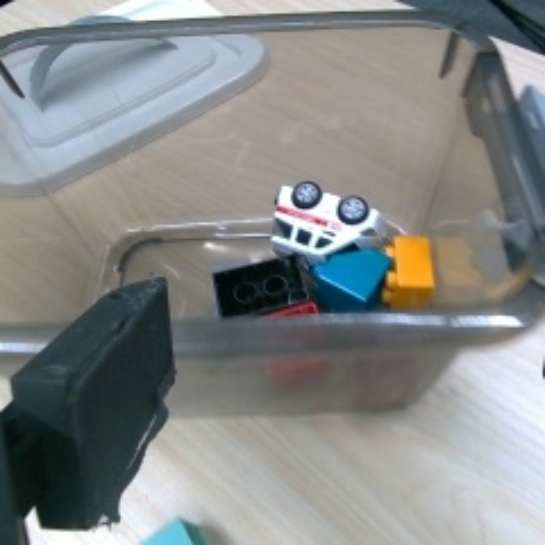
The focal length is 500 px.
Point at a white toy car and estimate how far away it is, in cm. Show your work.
Position in the image: (328, 223)
Opposite edges: (275, 218), (384, 230)
Span in the image = sqrt((384 - 275)^2 + (230 - 218)^2) = 110 px
True span: about 6.0 cm
Distance = focal length * true span / span in the image = 500 * 6.0 / 110 = 27.3 cm
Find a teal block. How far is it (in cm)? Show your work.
Position in the image: (350, 275)
Opposite edges: (314, 280), (382, 280)
Span in the image = 382 - 314 = 68 px
True span: about 3.6 cm
Distance = focal length * true span / span in the image = 500 * 3.6 / 68 = 26.5 cm
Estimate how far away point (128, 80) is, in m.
0.243
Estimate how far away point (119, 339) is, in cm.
7.3
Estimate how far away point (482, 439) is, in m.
0.246
